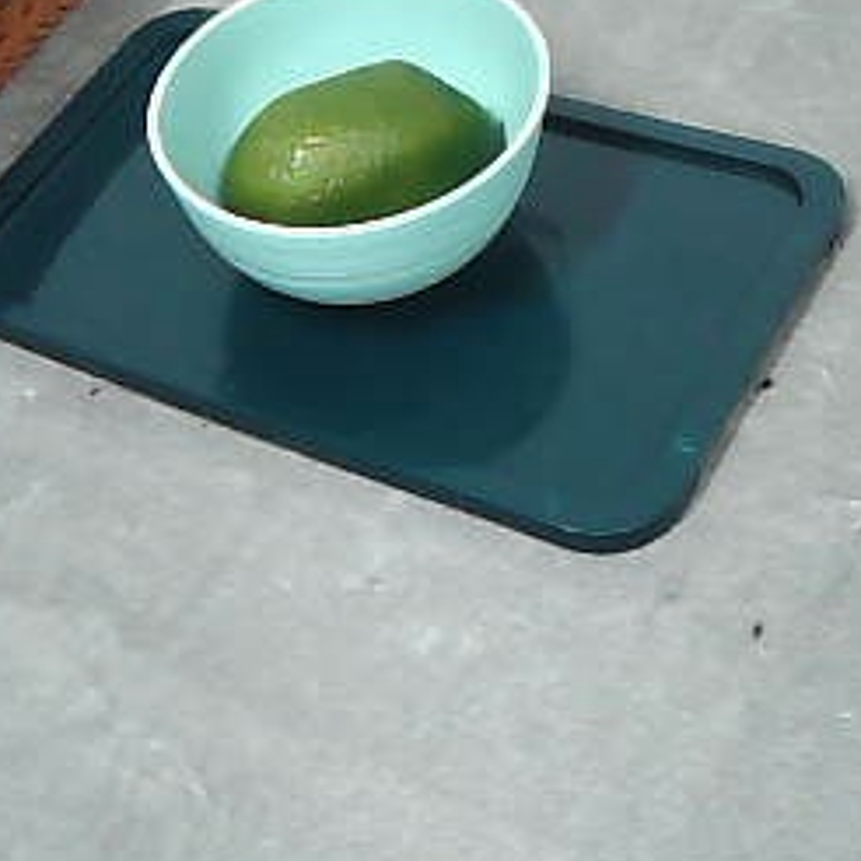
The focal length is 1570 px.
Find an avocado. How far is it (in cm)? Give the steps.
Position in the image: (372, 141)
Endpoints: (222, 188), (482, 107)
Size in pixels = √((482 − 222)² + (188 − 107)²) = 272 px
True size ≈ 8.3 cm
Depth = focal length × true size ÷ size in pixels = 1570 × 8.3 ÷ 272 = 47.9 cm
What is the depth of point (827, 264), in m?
0.481
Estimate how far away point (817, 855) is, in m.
0.372
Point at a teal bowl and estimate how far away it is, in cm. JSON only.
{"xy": [316, 26], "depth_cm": 50.6}
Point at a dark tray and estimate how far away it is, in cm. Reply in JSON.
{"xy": [558, 386], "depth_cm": 46.3}
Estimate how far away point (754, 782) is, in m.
0.386
